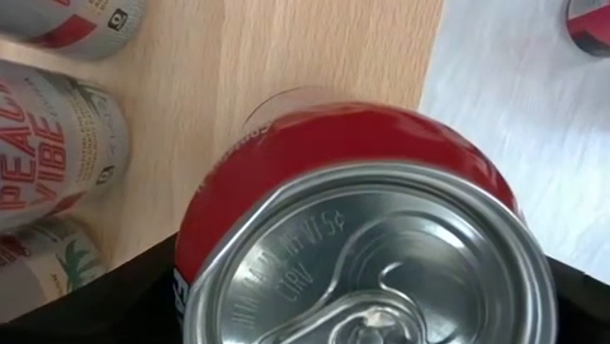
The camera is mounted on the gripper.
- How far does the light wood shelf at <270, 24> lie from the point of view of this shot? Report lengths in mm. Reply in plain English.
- The light wood shelf at <270, 24> is at a depth of 174 mm.
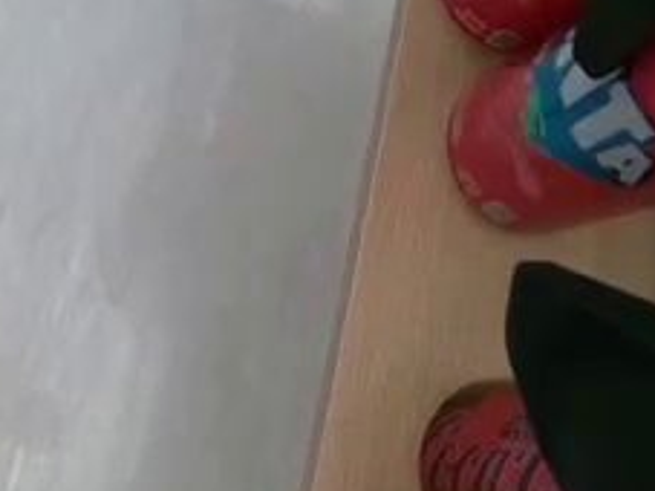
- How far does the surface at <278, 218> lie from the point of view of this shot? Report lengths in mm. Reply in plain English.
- The surface at <278, 218> is at a depth of 521 mm.
